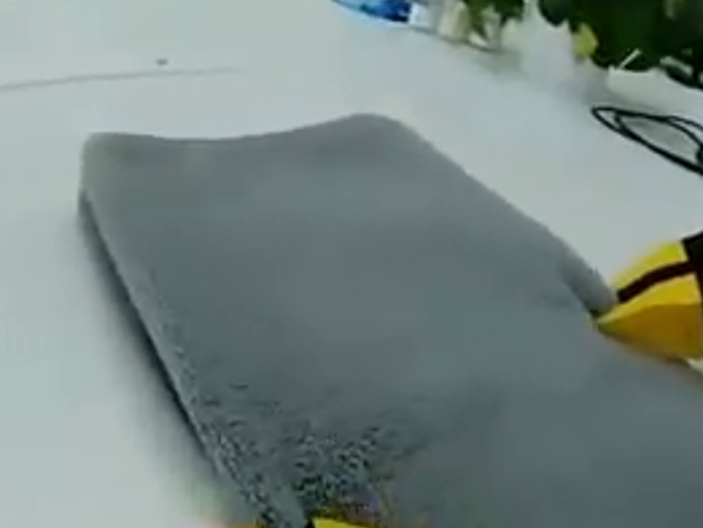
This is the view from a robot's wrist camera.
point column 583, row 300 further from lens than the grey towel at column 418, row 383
yes

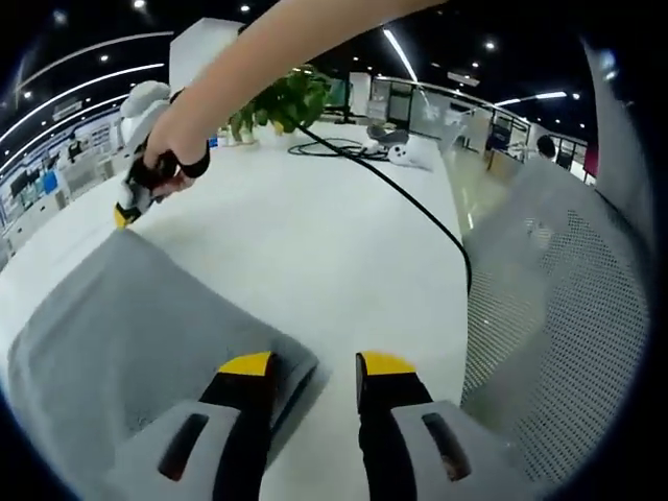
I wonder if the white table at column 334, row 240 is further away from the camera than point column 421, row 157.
no

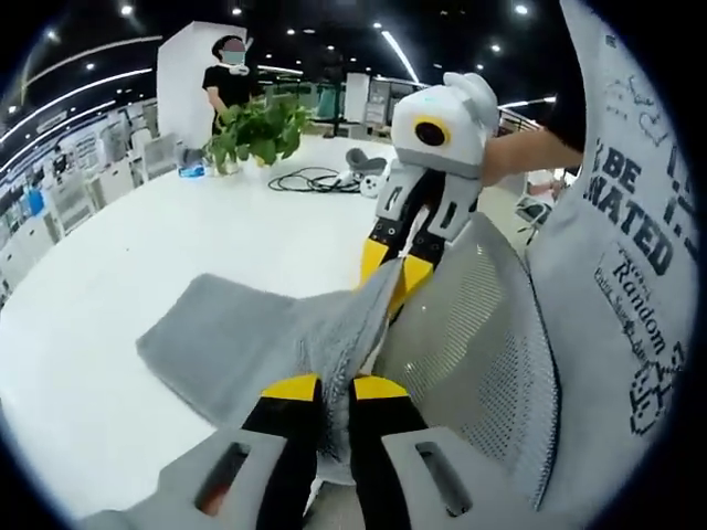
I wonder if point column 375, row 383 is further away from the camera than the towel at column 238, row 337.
no

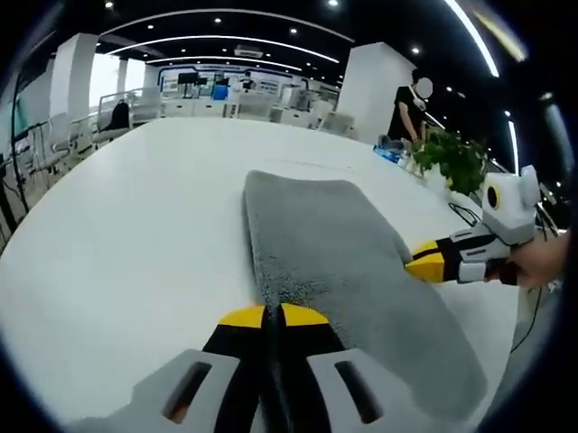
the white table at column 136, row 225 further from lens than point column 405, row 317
yes

